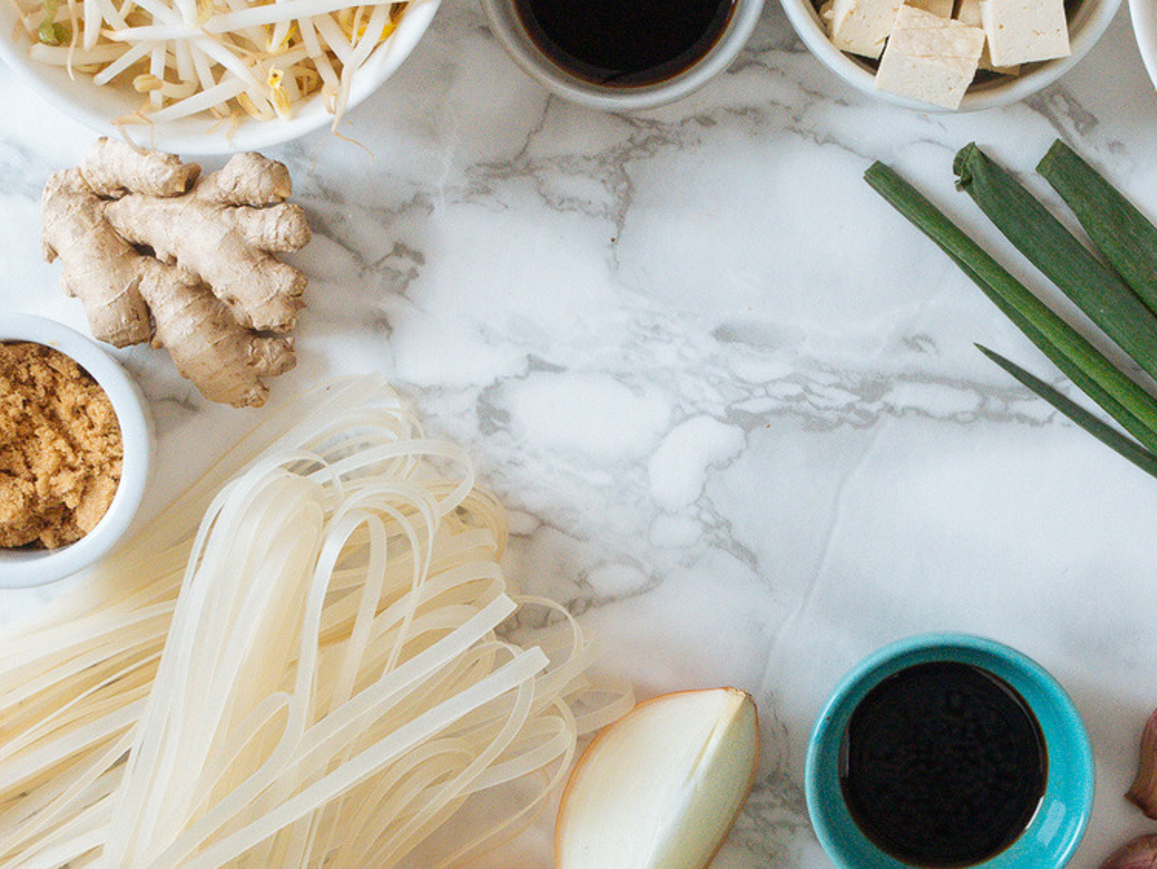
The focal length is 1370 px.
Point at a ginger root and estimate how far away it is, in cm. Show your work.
Location: (184, 260)
Endpoints: (57, 173), (292, 343)
Span in pixels = √((292 - 57)² + (343 - 173)²) = 290 px
Actual span ≈ 6.4 cm
Depth = focal length × actual span / span in pixels = 1370 × 6.4 / 290 = 30.2 cm
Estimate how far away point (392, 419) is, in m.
0.324
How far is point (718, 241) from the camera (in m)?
0.324
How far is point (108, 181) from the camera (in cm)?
30.6
